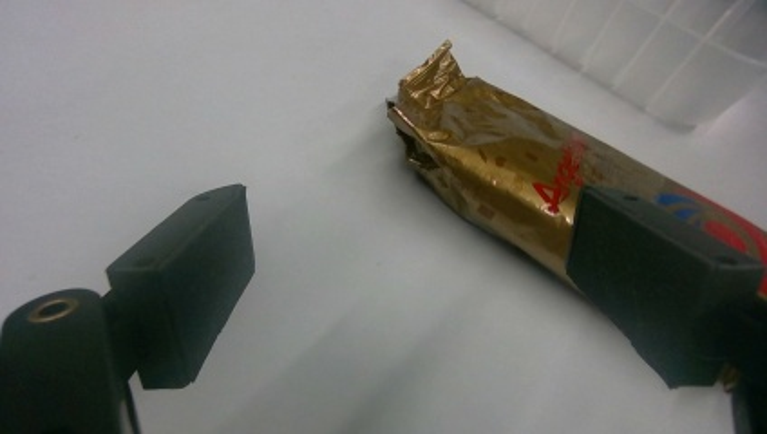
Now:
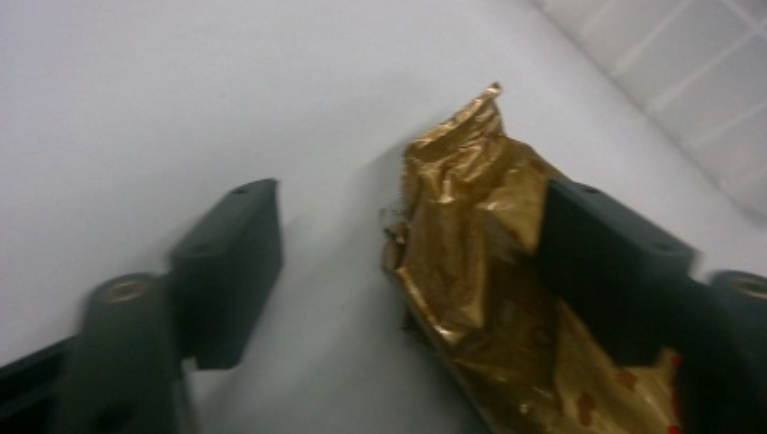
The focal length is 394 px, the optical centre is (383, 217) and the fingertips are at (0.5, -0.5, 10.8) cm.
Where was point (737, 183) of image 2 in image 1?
[659, 108]
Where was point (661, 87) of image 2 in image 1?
[582, 51]
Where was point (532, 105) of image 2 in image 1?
[491, 71]
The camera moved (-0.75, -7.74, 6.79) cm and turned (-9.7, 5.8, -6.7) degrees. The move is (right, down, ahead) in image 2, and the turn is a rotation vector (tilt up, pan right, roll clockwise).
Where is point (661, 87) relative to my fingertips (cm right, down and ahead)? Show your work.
Match in image 1: (582, 51)
Lens distortion: small
With the camera's turn undone = (582, 51) rotated by (9.7, -5.8, 6.7) degrees = (571, 1)
Shift in x = 571 - 661 = -90 px
Pixels from centre = 571 - 383 = 188 px
Depth = (focal length × move right - pixels from centre × move ahead) / shift = (394 × (-0.75) - 188 × 6.79) / (-90) = (-295.5 - 1276.52) / (-90) = -1572.02 / (-90) = 17.5 cm
Right of the camera = (x - centre x) × depth / focal length = (661 - 383) × 17.5 / 394 = 12.3 cm
Down from the camera = (y - centre y) × depth / focal length = (87 - 217) × 17.5 / 394 = -5.8 cm
From the fingertips = (right, down, depth) - fingertips = (12.3, -5.8, 17.5) - (0.5, -0.5, 10.8) = (11.8, -5.3, 6.7) cm
Is that point where the fingertips would close? no
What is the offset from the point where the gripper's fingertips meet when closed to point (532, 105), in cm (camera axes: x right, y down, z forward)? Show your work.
Match in image 1: (491, 71)
Lens distortion: small
With the camera's turn undone = (491, 71) rotated by (9.7, -5.8, 6.7) degrees = (477, 7)
Shift in y = 7 - 105 = -98 px
Pixels from centre = 7 - 217 = -210 px
Depth = (focal length × move down - pixels from centre × move ahead) / shift = (394 × (-7.74) - (-210) × 6.79) / (-98) = (-3049.56 - (-1425.9)) / (-98) = -1623.66 / (-98) = 16.6 cm
Right of the camera = (x - centre x) × depth / focal length = (532 - 383) × 16.6 / 394 = 6.3 cm
Down from the camera = (y - centre y) × depth / focal length = (105 - 217) × 16.6 / 394 = -4.7 cm
From the fingertips = (right, down, depth) - fingertips = (6.3, -4.7, 16.6) - (0.5, -0.5, 10.8) = (5.8, -4.2, 5.8) cm
Is that point where the fingertips would close? no
